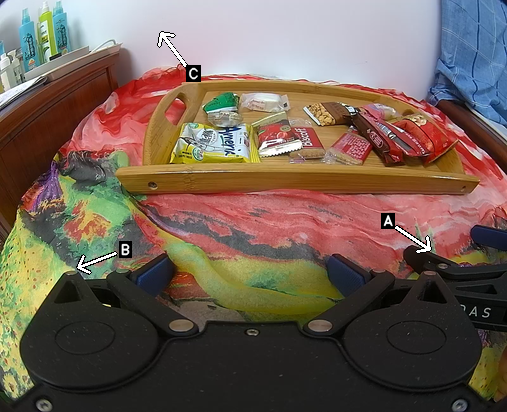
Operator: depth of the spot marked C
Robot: ~18.9 inches
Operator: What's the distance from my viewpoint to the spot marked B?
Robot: ~5.5 inches
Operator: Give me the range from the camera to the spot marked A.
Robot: ~6.1 inches
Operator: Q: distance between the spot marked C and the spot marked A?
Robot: ~27.7 inches
